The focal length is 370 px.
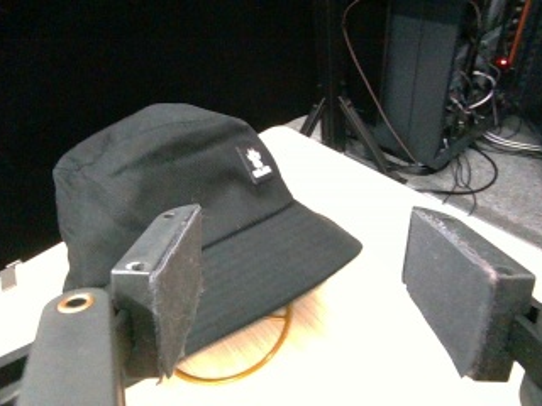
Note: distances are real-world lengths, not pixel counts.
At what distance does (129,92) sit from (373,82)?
903 mm

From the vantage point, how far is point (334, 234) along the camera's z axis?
270mm

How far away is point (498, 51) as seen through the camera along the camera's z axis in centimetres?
154.1

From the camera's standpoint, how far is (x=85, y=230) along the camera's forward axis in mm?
231

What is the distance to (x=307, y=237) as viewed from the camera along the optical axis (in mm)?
251

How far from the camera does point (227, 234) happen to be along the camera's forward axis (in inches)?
9.57

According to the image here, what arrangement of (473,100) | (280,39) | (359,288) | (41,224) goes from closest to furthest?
(359,288) < (41,224) < (280,39) < (473,100)

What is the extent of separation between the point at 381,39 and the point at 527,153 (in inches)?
32.43

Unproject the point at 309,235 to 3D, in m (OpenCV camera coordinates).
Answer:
(0.026, 0.023, 0.255)

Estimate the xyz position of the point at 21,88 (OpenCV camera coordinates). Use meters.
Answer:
(-0.647, -0.296, 0.939)

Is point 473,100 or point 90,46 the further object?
point 473,100

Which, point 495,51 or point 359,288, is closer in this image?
point 359,288

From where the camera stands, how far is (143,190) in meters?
0.226

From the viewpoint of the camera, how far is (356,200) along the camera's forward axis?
1.760 feet

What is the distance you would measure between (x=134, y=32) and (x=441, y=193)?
48.24 inches

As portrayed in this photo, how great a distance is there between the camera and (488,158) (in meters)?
1.571

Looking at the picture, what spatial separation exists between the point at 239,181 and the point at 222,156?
0.070ft

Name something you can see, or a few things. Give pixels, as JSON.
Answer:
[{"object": "orange ring", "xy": [248, 362]}]
